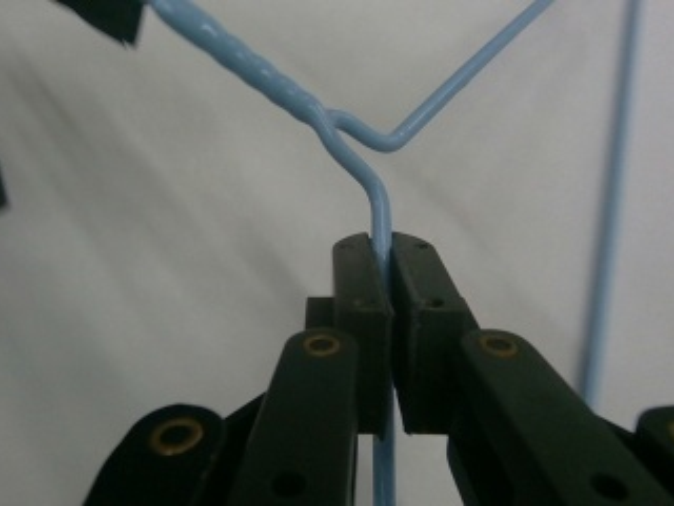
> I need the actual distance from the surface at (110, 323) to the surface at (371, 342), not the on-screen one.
11.2cm.
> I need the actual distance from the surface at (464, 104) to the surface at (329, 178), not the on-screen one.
6.4cm.
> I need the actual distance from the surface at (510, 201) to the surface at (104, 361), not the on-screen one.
15.2cm.
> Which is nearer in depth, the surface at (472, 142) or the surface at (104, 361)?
The surface at (104, 361).
